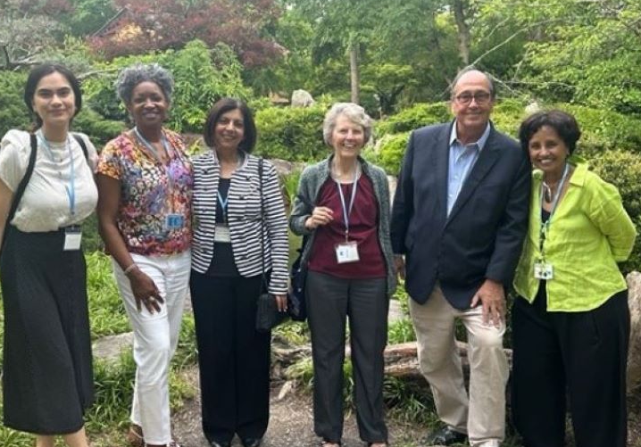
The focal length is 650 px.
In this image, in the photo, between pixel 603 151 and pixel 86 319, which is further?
pixel 603 151

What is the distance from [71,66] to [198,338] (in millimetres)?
8810

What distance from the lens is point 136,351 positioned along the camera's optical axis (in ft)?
9.25

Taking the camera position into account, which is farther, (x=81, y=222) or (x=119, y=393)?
(x=119, y=393)

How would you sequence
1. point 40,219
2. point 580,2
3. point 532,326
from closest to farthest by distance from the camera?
1. point 40,219
2. point 532,326
3. point 580,2

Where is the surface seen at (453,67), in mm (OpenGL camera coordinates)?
(3236, 3816, -15774)

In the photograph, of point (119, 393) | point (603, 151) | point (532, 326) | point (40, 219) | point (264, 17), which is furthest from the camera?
point (264, 17)

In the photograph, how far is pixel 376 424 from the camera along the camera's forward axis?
121 inches

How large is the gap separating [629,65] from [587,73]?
0.42m

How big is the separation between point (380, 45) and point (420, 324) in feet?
48.5

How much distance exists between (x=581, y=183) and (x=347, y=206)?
3.17 feet

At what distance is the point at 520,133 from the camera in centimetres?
273

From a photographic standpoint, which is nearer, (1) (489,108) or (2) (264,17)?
(1) (489,108)

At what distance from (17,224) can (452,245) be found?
5.66 ft

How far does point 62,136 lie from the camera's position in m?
2.52

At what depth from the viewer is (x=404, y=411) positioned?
11.6 feet

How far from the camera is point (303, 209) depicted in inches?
115

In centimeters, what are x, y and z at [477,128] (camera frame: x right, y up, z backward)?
(66, 40, -273)

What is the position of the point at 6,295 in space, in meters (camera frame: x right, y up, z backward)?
(-1.19, -0.27, -2.49)

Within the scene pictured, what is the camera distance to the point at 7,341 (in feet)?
8.25

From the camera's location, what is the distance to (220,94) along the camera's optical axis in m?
12.6

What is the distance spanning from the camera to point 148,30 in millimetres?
14665

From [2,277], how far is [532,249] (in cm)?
215
